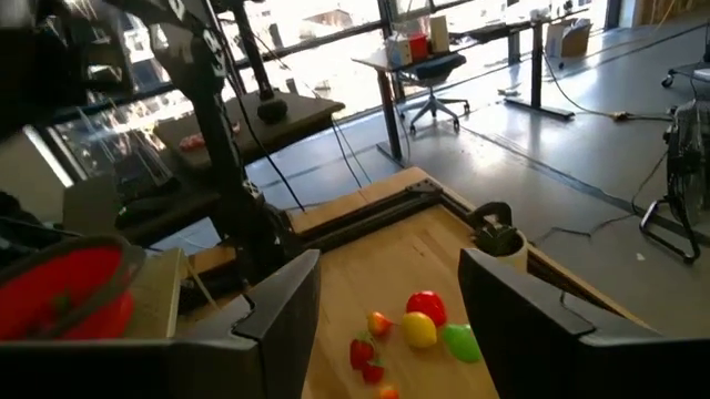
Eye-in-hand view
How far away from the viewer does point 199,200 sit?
~874 millimeters
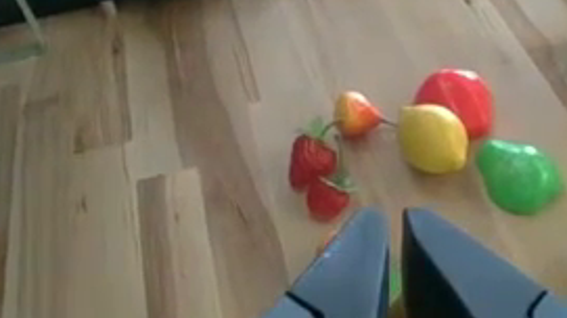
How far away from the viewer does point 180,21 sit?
~598 millimeters
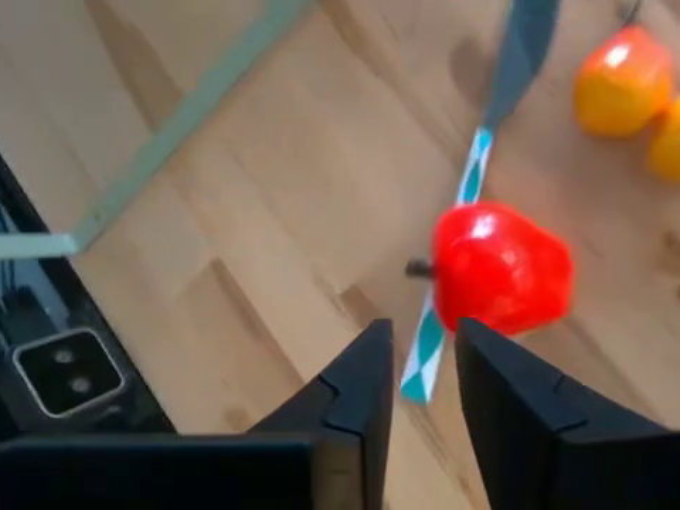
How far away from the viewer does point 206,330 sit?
~262 millimeters
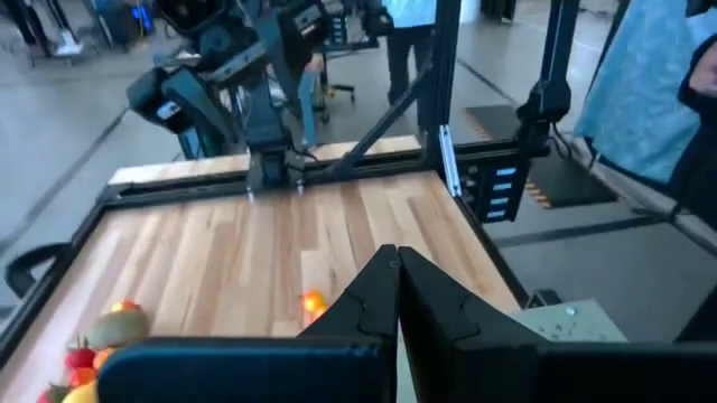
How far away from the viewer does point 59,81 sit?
~4237 millimeters
